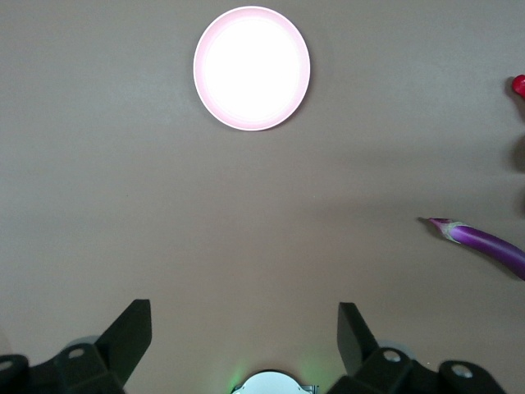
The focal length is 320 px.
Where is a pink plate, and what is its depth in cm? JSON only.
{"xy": [252, 59], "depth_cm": 54.6}
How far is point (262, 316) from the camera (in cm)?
67.7
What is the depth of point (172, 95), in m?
0.575
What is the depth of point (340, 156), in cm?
58.7
